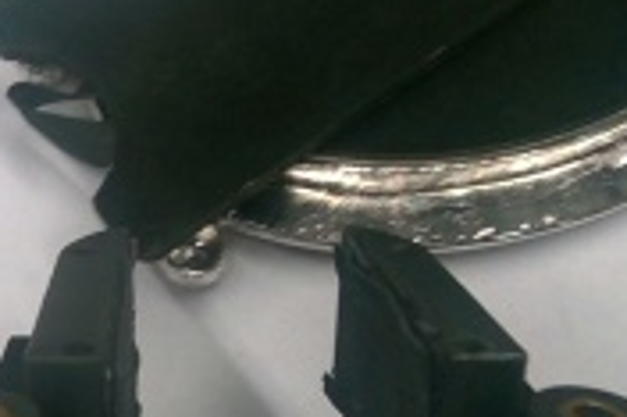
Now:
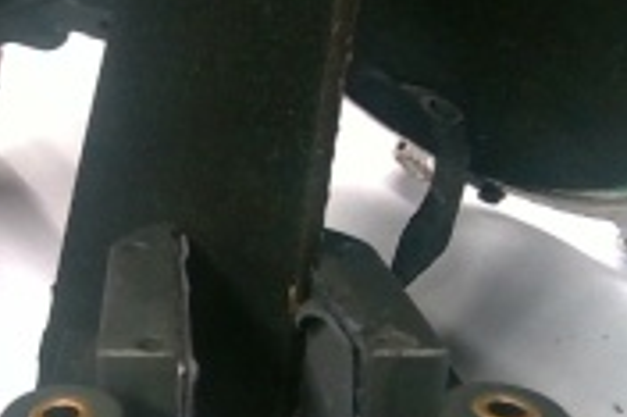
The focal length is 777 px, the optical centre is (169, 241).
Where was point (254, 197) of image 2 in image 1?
moved
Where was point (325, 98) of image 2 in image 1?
moved
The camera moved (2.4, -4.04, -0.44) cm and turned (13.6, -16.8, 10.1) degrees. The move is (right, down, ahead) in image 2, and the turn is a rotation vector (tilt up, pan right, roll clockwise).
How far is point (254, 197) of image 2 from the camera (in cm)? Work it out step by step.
In image 1: it moved, so can't triangulate
Estimated depth ≈ 8.9 cm
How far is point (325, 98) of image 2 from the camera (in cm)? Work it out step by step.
In image 1: it moved, so can't triangulate
Estimated depth ≈ 8.3 cm
